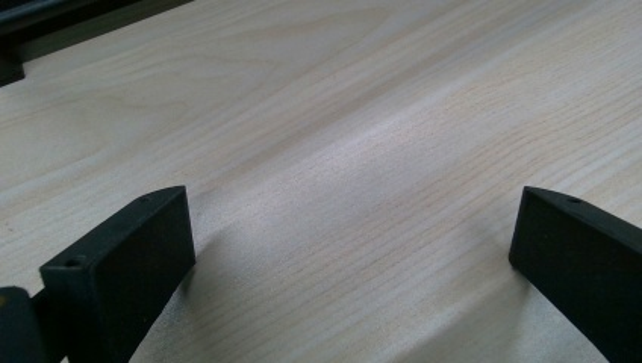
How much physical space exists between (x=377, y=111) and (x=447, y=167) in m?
0.046

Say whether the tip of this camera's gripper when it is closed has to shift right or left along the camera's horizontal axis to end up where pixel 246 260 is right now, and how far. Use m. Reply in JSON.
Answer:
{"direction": "left", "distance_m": 0.042}

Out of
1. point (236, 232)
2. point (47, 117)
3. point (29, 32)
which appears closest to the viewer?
point (236, 232)

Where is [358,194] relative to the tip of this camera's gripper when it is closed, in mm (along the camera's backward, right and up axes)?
(-40, 8, 2)

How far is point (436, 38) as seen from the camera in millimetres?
199

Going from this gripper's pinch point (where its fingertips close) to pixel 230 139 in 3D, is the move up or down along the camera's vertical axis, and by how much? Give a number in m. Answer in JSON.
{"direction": "up", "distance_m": 0.029}

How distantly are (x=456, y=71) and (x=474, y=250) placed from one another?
0.104m

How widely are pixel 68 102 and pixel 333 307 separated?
179 mm

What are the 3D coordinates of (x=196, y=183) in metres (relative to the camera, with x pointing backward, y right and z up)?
(-0.156, -0.060, -0.001)

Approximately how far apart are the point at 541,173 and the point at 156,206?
0.542ft

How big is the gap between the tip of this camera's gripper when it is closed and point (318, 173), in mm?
47

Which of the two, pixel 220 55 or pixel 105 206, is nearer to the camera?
pixel 105 206

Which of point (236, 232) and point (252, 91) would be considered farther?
point (252, 91)

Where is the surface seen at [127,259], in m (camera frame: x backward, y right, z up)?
(-0.070, -0.042, -0.017)

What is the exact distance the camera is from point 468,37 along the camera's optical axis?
19.9 cm

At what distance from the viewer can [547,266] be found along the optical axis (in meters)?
0.090

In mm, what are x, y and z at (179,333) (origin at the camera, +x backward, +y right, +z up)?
(-127, -55, -59)

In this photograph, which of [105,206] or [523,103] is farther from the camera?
[523,103]

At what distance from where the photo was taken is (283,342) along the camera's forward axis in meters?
0.126

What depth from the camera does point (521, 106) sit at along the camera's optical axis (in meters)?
0.175

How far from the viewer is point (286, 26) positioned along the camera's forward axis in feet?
0.671

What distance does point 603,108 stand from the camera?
174mm

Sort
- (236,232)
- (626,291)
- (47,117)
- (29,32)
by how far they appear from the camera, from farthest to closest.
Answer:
(29,32) → (47,117) → (236,232) → (626,291)

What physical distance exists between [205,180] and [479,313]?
13.2cm

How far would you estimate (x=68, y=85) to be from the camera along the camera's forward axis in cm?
18.5

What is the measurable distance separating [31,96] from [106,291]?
18.2 cm

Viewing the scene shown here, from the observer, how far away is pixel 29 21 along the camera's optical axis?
18.7cm
